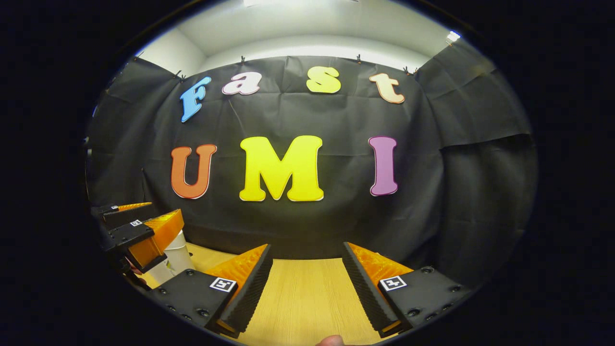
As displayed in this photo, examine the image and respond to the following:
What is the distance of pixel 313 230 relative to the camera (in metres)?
0.639

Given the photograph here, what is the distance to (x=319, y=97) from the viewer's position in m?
0.689

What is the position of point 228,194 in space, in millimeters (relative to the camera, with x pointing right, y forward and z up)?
(-352, 613, -84)

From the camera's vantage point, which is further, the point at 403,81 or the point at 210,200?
the point at 403,81

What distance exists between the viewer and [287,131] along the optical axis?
649 millimetres

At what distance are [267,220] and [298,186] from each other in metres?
0.216

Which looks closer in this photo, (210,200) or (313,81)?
(210,200)

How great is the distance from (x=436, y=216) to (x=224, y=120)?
4.160ft

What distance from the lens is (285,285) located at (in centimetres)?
44.2

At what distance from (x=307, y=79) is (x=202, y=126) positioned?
0.643 m

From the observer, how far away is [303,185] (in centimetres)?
62.8

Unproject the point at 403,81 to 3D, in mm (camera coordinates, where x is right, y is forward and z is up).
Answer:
(679, 728, 777)

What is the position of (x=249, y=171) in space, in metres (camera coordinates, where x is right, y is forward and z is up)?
(-0.251, 0.624, 0.029)

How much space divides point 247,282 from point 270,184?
565 mm

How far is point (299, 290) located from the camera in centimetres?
41.6

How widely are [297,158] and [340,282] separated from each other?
0.608 meters

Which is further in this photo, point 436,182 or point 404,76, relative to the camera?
point 404,76

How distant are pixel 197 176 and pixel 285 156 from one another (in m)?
0.449

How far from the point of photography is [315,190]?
0.629 meters

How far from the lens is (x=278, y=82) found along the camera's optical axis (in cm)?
69.7

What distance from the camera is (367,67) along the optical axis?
2.442 feet
